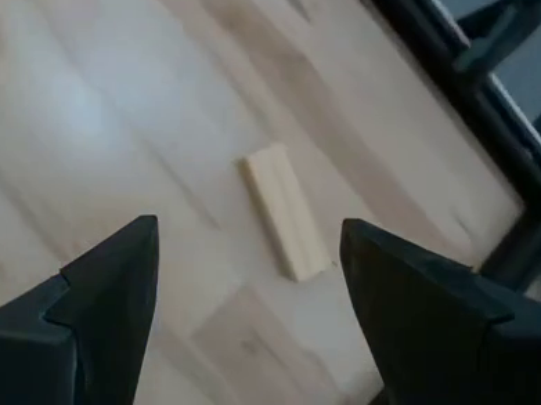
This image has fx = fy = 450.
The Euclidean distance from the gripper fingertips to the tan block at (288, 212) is 14.4 centimetres.
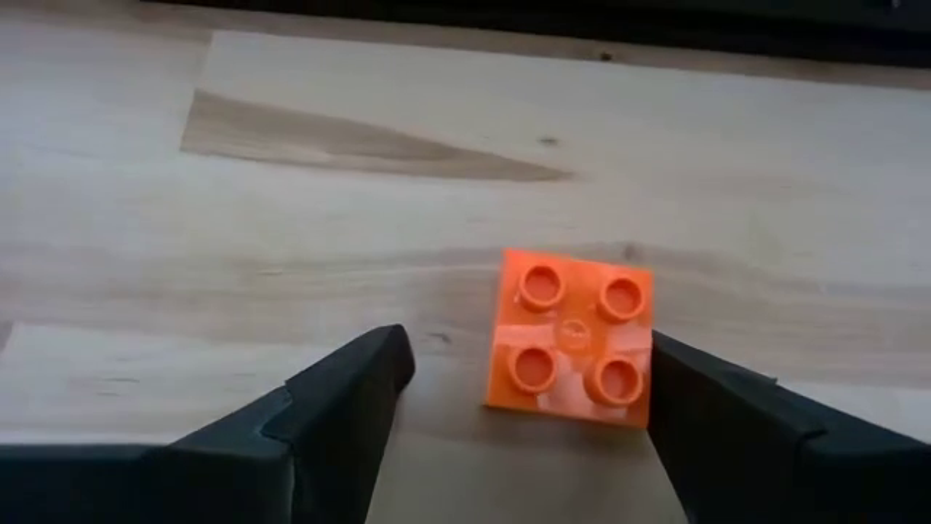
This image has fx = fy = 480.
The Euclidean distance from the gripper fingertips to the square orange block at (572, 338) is 1.7 centimetres.
